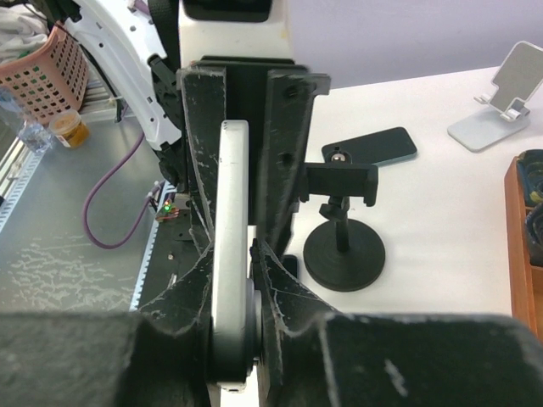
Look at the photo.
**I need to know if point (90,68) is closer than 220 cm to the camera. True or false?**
True.

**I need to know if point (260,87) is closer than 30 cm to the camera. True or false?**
True.

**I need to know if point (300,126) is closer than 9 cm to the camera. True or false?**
False.

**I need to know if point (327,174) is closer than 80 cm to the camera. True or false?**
True.

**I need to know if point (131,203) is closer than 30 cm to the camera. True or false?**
False.

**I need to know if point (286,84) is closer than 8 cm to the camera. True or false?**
False.

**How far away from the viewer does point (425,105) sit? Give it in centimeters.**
68.5

